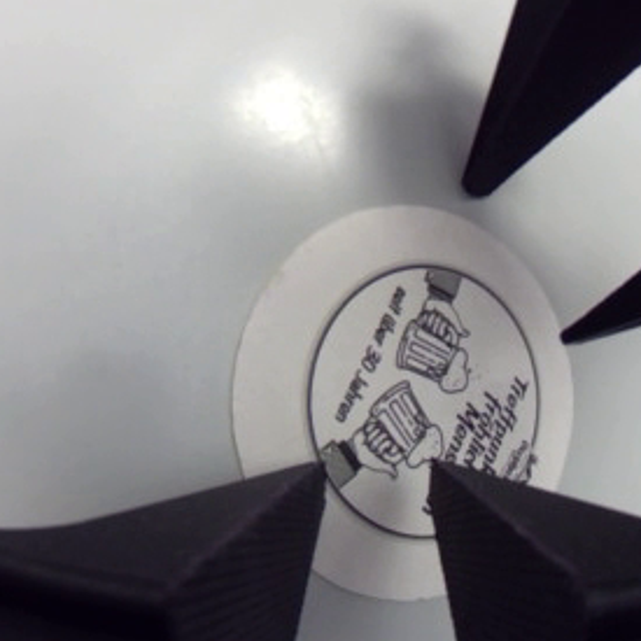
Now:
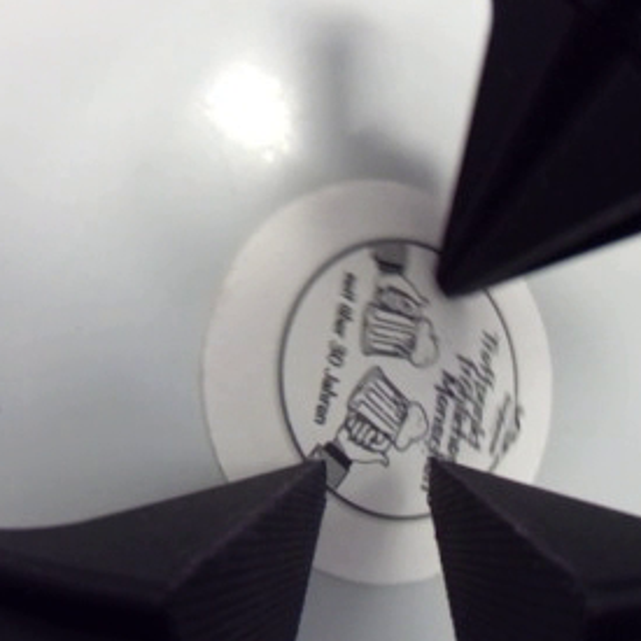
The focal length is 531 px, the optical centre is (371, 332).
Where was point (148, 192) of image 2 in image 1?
[223, 190]
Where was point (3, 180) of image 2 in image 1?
[79, 172]
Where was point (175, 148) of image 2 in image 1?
[249, 149]
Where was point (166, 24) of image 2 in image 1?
[236, 30]
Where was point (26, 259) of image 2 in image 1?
[103, 249]
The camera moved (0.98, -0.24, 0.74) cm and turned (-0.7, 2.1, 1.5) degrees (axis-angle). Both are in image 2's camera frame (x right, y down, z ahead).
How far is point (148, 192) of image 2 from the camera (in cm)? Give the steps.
Same point in image 1: (223, 190)
Lens distortion: too large to triangulate
Depth by eye: about 10.6 cm
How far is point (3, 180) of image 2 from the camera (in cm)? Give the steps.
Same point in image 1: (79, 172)
Lens distortion: too large to triangulate
Depth by eye: about 9.0 cm
